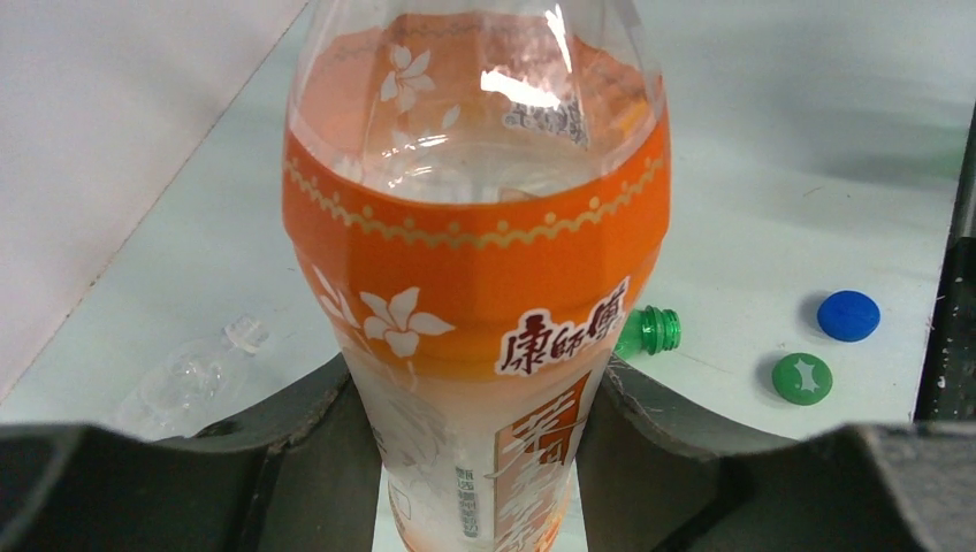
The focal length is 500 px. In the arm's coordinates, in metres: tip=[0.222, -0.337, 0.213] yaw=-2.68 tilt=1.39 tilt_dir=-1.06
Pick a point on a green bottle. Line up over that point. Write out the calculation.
Green bottle: pixel (652, 327)
Where the gripper would land: (483, 335)
Offset right in the picture: about 0.058 m
Offset up in the picture: about 0.066 m
Picture right, in the arm's axes = (cos(yaw), sin(yaw)) = (cos(-2.68), sin(-2.68)) = (-0.895, -0.445)
Picture up, in the arm's axes = (-sin(yaw), cos(yaw)) = (0.445, -0.895)
Move = offset right * picture right + offset up * picture up = 0.058 * (-0.895, -0.445) + 0.066 * (0.445, -0.895) = (-0.023, -0.085) m
Target = tip + move = (0.222, -0.337) + (-0.023, -0.085) = (0.199, -0.422) m
Length of the move = sqrt((-0.023)^2 + (-0.085)^2) = 0.088 m
Lined up already (within 0.02 m)? 0.088 >= 0.02, so no
